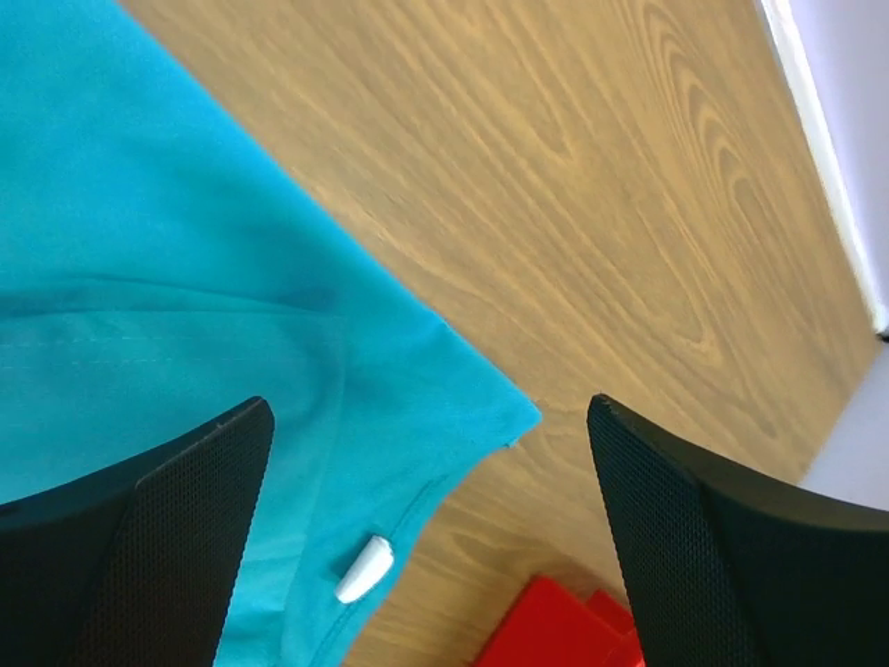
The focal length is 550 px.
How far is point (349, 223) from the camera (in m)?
0.194
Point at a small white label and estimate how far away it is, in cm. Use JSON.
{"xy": [364, 569], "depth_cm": 21.8}
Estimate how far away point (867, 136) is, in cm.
33.1
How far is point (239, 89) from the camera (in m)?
0.166
